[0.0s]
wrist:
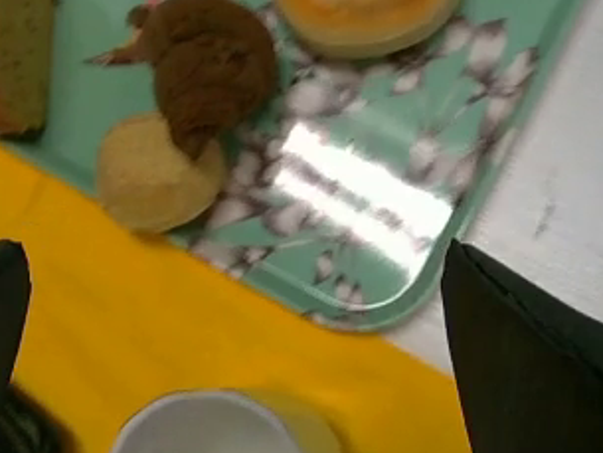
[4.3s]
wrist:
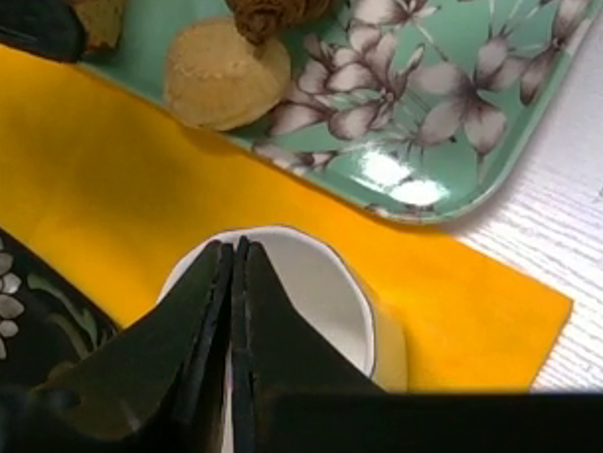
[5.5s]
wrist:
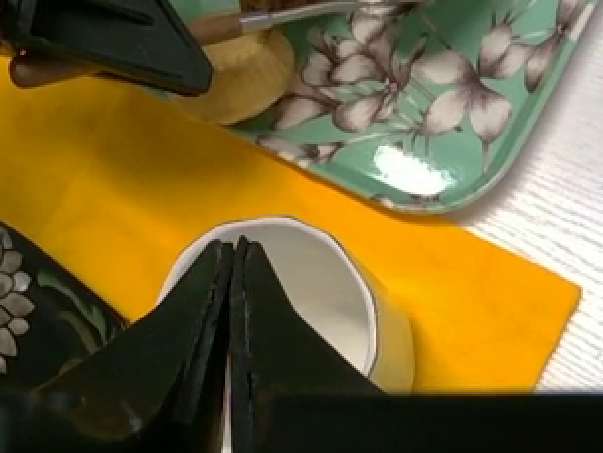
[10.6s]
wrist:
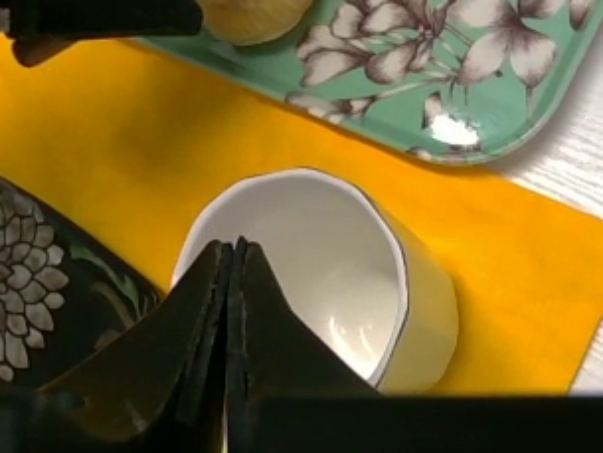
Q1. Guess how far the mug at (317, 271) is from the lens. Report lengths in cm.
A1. 32.5 centimeters

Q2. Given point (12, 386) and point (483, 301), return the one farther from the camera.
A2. Point (12, 386)

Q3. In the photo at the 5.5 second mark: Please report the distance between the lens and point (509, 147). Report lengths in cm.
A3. 35.5 centimeters

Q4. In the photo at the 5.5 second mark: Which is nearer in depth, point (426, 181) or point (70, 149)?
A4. Point (426, 181)

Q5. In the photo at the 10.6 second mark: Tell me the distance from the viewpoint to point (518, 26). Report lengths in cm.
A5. 34.9 centimeters

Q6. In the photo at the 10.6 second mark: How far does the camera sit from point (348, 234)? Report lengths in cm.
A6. 29.7 centimeters

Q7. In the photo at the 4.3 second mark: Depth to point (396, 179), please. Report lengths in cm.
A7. 38.1 centimeters

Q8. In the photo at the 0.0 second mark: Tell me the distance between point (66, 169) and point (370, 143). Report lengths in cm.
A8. 17.0 centimeters

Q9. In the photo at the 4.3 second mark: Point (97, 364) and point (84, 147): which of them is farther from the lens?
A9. Point (84, 147)

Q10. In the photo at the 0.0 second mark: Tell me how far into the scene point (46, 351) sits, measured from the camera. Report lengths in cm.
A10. 41.8 centimeters

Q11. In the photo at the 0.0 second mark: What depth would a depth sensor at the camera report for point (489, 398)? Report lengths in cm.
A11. 12.2 centimeters

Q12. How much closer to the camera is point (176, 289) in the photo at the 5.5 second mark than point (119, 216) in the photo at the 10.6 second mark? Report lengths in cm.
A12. 30.3 centimeters

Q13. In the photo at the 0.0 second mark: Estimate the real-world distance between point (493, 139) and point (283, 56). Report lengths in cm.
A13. 12.0 centimeters

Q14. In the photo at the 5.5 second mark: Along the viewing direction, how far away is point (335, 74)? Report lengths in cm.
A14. 40.3 centimeters

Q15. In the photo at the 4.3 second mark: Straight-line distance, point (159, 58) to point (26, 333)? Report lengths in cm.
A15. 17.0 centimeters

